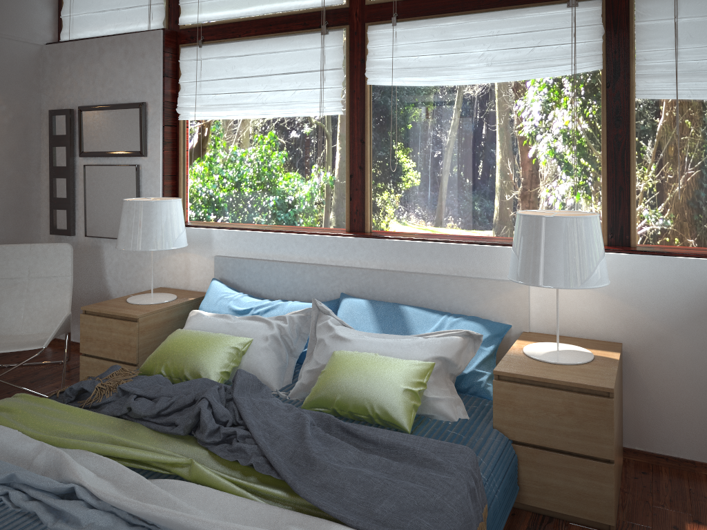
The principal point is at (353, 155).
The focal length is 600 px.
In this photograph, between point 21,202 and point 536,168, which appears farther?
point 21,202

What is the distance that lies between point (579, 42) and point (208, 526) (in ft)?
8.12

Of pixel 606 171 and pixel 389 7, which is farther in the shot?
pixel 389 7

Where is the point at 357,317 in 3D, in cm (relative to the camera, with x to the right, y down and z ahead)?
(2, 80, 300)

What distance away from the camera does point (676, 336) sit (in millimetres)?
2593

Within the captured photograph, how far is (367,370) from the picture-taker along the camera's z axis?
94.1 inches

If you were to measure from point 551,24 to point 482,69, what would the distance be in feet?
1.28

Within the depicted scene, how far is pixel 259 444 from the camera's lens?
6.10 ft

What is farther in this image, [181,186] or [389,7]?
[181,186]

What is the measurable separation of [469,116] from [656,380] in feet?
4.85

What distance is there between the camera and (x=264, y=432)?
1951 mm

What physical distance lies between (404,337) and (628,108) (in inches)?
58.2

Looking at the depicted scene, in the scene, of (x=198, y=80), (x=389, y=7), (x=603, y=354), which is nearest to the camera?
(x=603, y=354)

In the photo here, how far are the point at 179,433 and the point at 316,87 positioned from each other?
6.68 ft

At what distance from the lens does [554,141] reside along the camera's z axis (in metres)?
2.96

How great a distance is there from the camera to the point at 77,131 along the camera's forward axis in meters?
4.28

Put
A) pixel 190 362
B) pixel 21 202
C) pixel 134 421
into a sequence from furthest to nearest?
pixel 21 202 → pixel 190 362 → pixel 134 421

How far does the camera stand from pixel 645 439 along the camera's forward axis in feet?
8.66

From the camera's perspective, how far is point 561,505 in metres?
2.19

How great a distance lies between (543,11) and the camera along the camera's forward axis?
296cm

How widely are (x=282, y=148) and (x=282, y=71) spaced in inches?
18.3

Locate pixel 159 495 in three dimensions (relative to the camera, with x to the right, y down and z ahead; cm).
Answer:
(-55, 97, 172)

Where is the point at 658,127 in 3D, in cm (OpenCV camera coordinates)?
(140, -13, 276)
